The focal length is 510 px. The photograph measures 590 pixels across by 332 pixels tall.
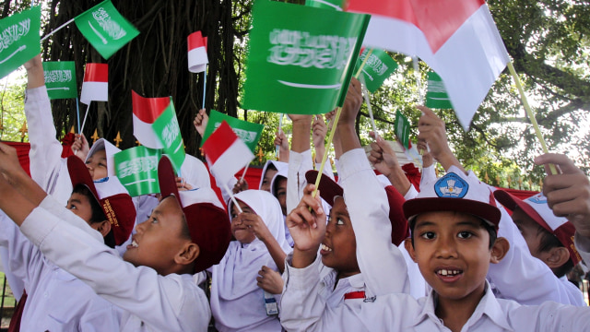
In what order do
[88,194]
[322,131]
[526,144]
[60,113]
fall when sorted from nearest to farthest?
[88,194]
[322,131]
[60,113]
[526,144]

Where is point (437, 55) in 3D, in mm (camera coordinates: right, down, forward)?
(461, -357, 1662)

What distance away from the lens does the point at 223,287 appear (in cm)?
277

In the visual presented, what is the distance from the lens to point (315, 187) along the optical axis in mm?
1632

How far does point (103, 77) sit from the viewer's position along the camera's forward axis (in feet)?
13.0

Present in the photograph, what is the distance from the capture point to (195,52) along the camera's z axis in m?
4.10

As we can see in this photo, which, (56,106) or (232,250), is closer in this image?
(232,250)

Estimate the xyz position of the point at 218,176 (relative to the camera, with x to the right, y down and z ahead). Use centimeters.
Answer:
(-43, 6, 286)

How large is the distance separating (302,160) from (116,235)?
1.06 meters

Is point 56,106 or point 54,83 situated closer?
point 54,83

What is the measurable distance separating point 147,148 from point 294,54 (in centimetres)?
217

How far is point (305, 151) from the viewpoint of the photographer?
9.36 ft

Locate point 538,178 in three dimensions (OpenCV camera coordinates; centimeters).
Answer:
(409, 21, 862)

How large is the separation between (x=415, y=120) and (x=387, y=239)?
28.8 feet

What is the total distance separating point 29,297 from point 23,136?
2538 mm

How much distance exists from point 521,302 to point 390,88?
899 cm

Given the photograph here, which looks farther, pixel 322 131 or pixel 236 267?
pixel 322 131

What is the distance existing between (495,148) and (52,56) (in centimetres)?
758

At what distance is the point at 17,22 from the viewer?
252cm

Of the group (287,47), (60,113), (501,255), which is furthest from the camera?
(60,113)

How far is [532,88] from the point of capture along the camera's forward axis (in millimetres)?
8984

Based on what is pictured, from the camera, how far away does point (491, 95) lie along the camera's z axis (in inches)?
362

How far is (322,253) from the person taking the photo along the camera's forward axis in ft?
6.95
